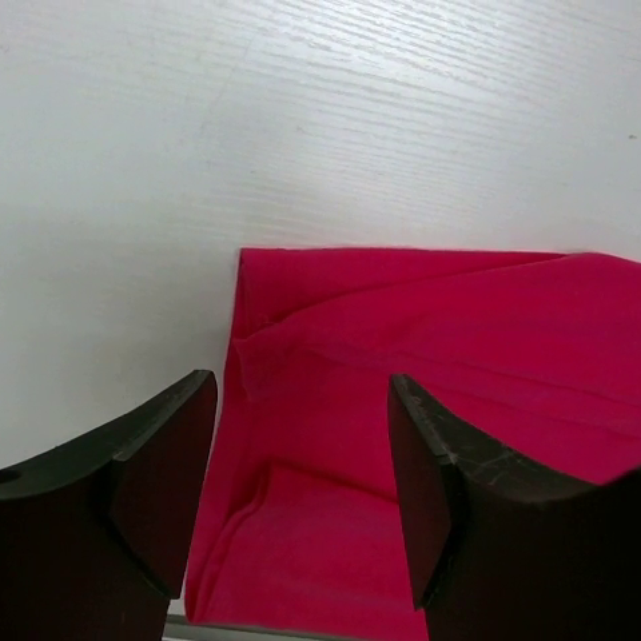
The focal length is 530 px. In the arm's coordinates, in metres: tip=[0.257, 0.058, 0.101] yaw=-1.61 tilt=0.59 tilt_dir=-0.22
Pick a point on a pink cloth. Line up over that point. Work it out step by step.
Pink cloth: pixel (608, 366)
Spot straight below the gripper: (282, 302)
Offset right in the image ≈ 0.161 m
Offset up in the image ≈ -0.037 m
Image right, in the arm's axes = (cos(yaw), sin(yaw)) = (cos(-1.61), sin(-1.61)) = (-0.039, -0.999)
Image up, in the arm's axes = (-sin(yaw), cos(yaw)) = (0.999, -0.039)
Move = offset right × image right + offset up × image up = 0.161 × (-0.039, -0.999) + (-0.037) × (0.999, -0.039) = (-0.043, -0.159) m
Target = tip + move = (0.257, 0.058) + (-0.043, -0.159) = (0.214, -0.101) m
Length of the move = √((-0.043)² + (-0.159)²) = 0.165 m
Lined up before moving (within 0.02 m)? 0.165 ≥ 0.02, so no
